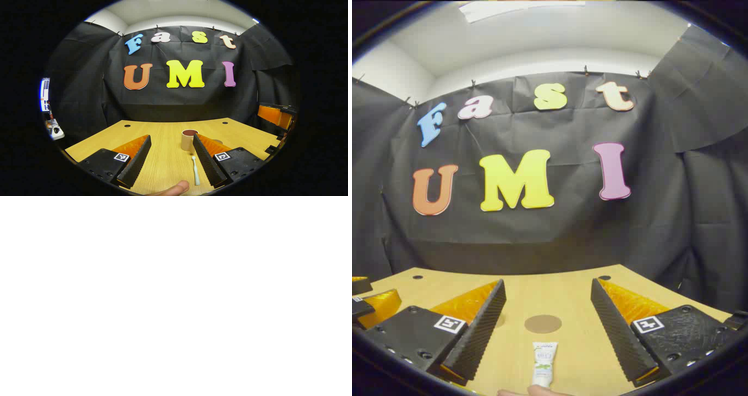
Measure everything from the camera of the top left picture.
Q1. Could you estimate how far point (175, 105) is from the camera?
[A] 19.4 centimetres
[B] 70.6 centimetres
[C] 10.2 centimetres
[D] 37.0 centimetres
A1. B

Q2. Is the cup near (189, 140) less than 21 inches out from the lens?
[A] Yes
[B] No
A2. A

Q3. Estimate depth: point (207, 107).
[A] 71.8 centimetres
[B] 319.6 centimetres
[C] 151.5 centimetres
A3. A

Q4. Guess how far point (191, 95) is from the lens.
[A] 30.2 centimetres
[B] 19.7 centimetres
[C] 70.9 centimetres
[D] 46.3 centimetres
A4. C

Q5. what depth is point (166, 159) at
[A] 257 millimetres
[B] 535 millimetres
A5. A

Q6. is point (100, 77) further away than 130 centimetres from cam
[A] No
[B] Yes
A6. A

